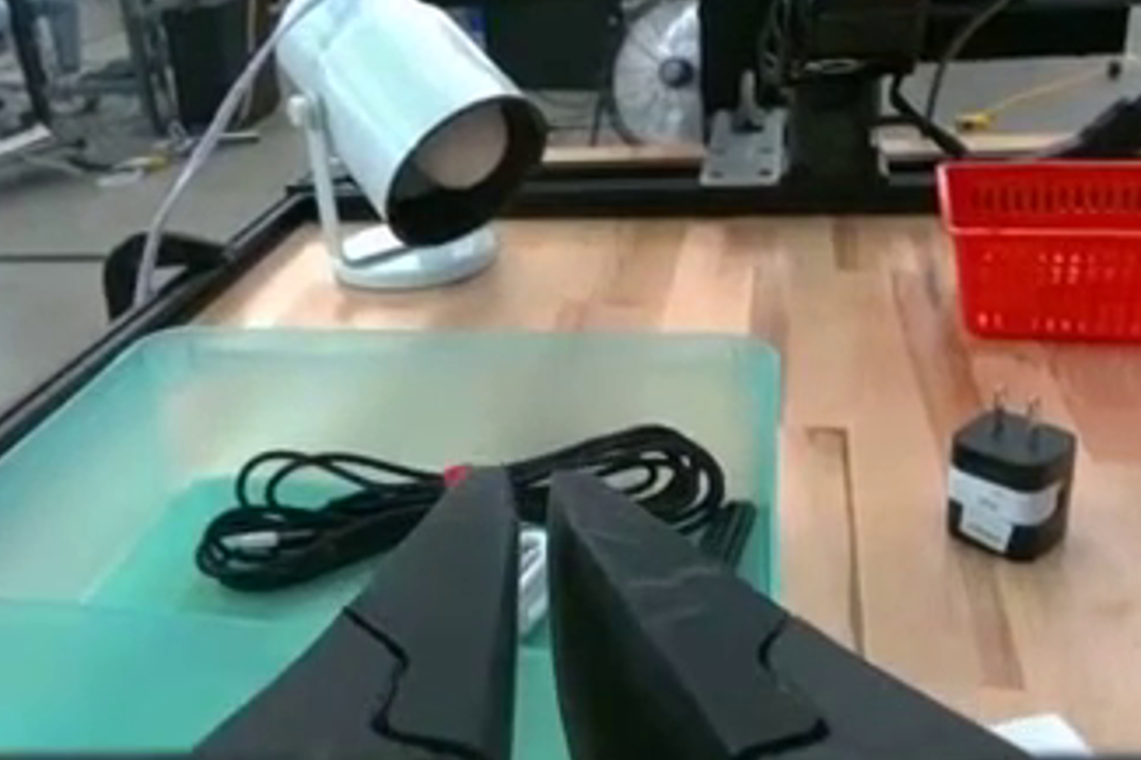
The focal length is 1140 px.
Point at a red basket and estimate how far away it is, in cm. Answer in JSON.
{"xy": [1135, 246], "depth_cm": 54.4}
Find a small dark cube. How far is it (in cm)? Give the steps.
Position in the image: (1009, 485)
Opposite edges: (999, 554), (1018, 411)
Apparent size = √((1018 - 999)² + (554 - 411)²) = 144 px
True size ≈ 5.3 cm
Depth = focal length × true size / apparent size = 1140 × 5.3 / 144 = 42.0 cm
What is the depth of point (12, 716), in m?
0.357
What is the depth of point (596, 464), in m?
0.477
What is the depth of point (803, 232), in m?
0.767
